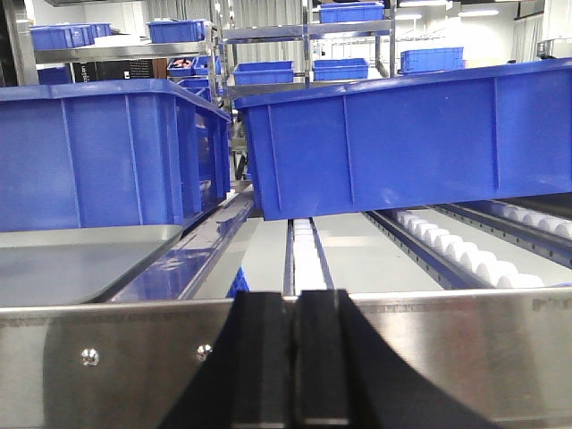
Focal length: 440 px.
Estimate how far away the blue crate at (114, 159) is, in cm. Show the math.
Real span ≈ 15.1 cm
Opposite edges: (112, 81), (116, 226)
Span in pixels = √((116 - 112)² + (226 - 81)²) = 145 px
Distance = focal length × real span / span in pixels = 440 × 15.1 / 145 = 45.8 cm
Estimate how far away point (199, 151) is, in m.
0.65
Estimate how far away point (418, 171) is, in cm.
59.7
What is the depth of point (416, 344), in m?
0.21
